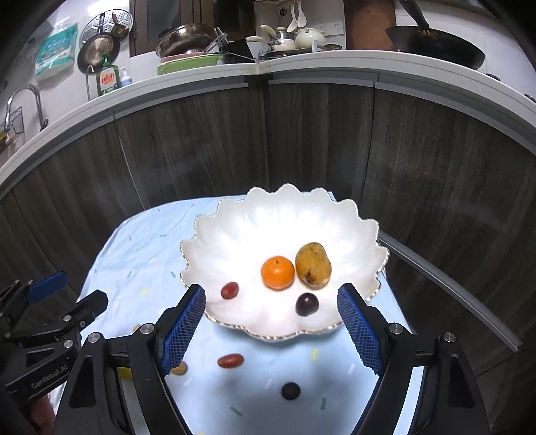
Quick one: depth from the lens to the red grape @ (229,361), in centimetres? 19.8 centimetres.
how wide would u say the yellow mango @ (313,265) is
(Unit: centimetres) 4.7 centimetres.
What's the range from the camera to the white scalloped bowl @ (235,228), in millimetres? 363 millimetres.
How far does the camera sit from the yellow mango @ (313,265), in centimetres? 26.3 centimetres.
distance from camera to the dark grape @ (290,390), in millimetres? 169 millimetres.
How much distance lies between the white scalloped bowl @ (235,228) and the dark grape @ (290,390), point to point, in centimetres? 27.4 centimetres.
